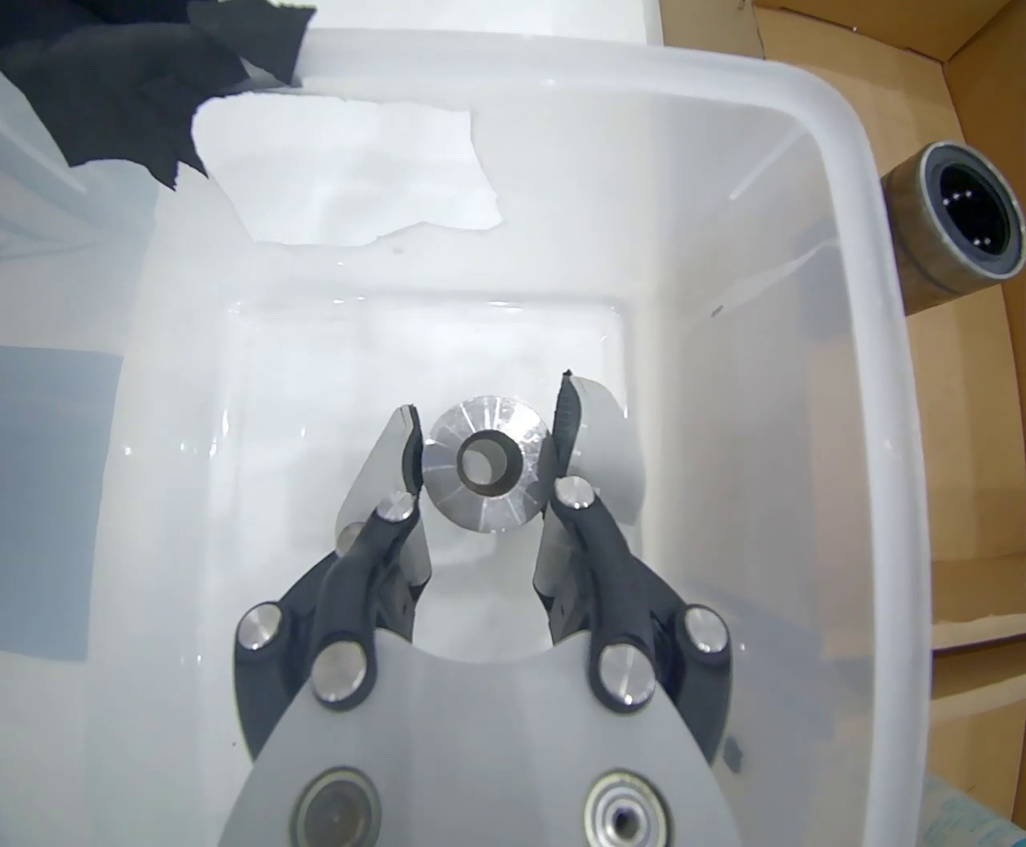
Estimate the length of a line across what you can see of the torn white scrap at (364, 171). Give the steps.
Actual size ≈ 6.9 cm
Edges: (206, 166), (484, 175)
Apparent size = √((484 − 206)² + (175 − 166)²) = 278 px
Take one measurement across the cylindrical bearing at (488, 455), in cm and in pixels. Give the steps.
Actual size ≈ 3.7 cm
Edges: (488, 395), (488, 532)
Apparent size = 532 − 395 = 137 px
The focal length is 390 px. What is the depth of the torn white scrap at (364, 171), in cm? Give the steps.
Depth = focal length × actual size ÷ apparent size = 390 × 6.9 ÷ 278 = 9.7 cm
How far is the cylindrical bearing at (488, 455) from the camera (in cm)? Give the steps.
Depth = focal length × actual size ÷ apparent size = 390 × 3.7 ÷ 137 = 10.5 cm
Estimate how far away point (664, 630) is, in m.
0.07
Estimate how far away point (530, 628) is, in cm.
14.9
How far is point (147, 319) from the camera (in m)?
0.14
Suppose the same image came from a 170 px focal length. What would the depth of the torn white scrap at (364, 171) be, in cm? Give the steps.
Depth = focal length × actual size ÷ apparent size = 170 × 6.9 ÷ 278 = 4.2 cm
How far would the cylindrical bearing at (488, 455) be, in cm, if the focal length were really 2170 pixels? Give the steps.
Depth = focal length × actual size ÷ apparent size = 2170 × 3.7 ÷ 137 = 58.6 cm
